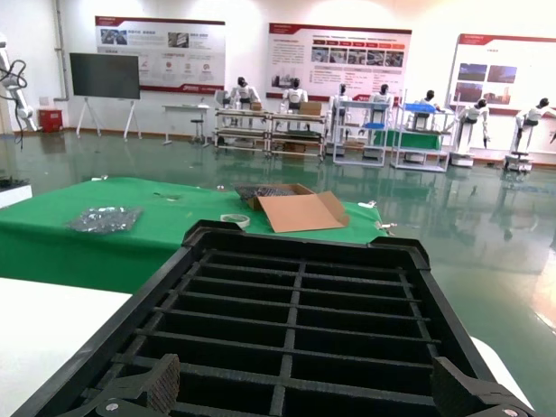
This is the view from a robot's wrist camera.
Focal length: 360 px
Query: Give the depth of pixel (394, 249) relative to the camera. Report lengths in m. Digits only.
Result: 0.51
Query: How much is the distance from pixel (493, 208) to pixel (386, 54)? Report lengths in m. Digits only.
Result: 3.43
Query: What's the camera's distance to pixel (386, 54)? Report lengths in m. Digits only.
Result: 6.30
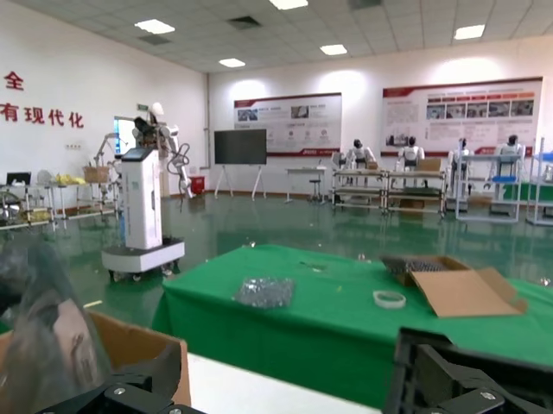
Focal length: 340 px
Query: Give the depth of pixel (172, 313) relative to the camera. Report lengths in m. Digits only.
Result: 1.09
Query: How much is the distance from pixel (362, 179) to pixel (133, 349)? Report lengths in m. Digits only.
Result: 6.37
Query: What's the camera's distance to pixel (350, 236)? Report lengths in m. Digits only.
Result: 4.43
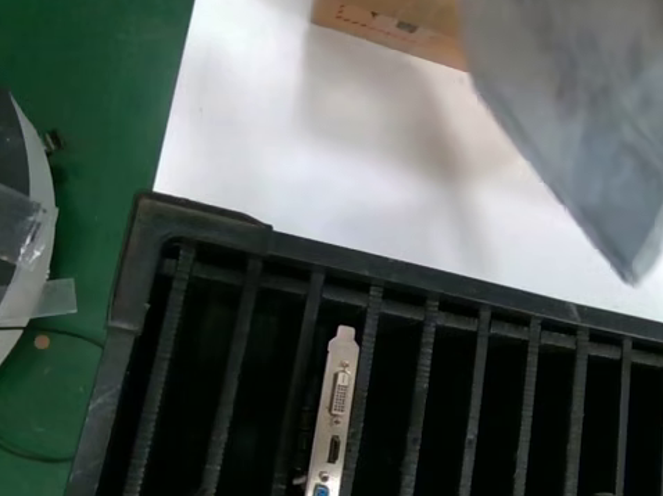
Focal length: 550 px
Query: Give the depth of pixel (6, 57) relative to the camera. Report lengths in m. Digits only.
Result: 1.11
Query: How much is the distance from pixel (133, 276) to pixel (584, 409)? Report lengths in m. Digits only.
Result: 0.33
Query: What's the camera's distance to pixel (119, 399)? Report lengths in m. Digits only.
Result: 0.29
